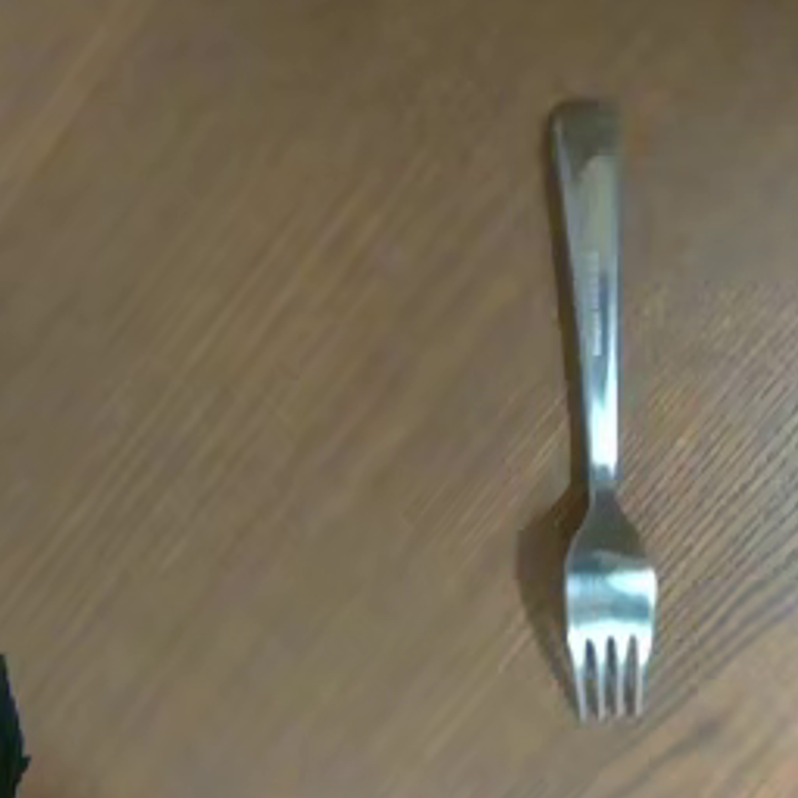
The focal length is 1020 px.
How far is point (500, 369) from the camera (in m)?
0.308
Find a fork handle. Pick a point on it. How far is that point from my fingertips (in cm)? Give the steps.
Where the fingertips would meet: pixel (487, 710), depth ≈ 9.5 cm
Fork handle: pixel (584, 126), depth ≈ 30.4 cm
Ahead = object depth - fingertip depth = 30.4 - 9.5 = 20.9 cm
Right of the fingertips ≈ 2.9 cm
Down from the fingertips ≈ -9.9 cm
Distance = √(ahead² + right² + down²) = √(20.9² + 2.9² + (-9.9)²) = 23.3 cm
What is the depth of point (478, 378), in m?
0.309
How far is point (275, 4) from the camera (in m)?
0.306
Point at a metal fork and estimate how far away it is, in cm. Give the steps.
Location: (606, 575)
Edges: (597, 103), (614, 717)
Span in the image = √((614 - 597)² + (717 - 103)²) = 614 px
True span ≈ 18.7 cm
Depth = focal length · true span / span in the image = 1020 · 18.7 / 614 = 31.1 cm
